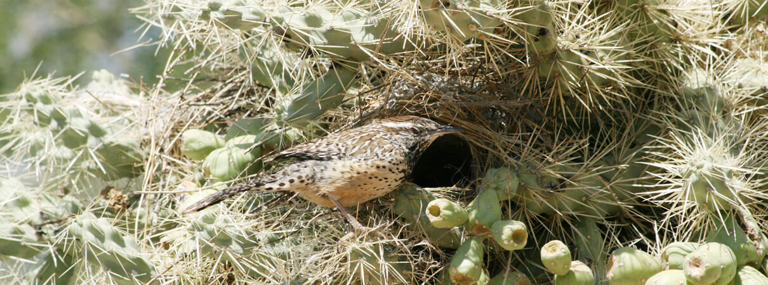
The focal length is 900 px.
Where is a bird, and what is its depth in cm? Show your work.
Location: (346, 164)
Edge pixels: (185, 212), (461, 130)
Size in pixels = √((461 - 185)² + (212 - 130)²) = 288 px
Real size ≈ 17.5 cm
Distance from the camera = focal length × real size / size in pixels = 900 × 17.5 / 288 = 54.7 cm
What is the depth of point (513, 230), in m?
0.466
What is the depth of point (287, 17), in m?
0.511
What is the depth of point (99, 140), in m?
0.645
